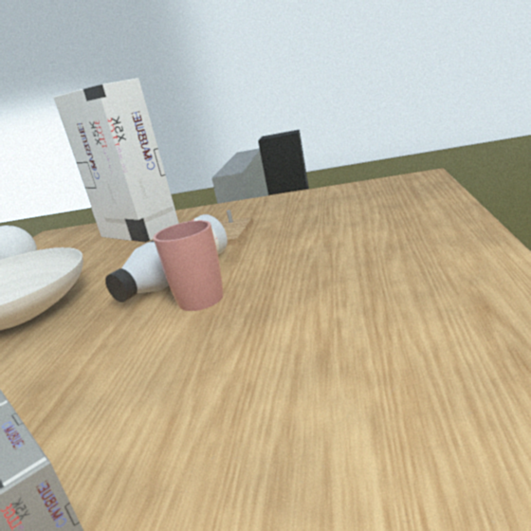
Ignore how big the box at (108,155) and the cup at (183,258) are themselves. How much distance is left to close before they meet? 8.4 inches
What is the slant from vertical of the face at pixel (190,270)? 3 deg
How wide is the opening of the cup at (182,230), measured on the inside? 1.9 inches
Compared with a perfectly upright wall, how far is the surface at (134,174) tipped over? 0 deg
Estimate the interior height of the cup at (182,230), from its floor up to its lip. 2.4 inches
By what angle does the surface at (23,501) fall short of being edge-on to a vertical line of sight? 0 deg
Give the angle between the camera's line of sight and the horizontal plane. 22 deg
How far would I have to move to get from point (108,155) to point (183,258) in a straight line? 11.5 inches
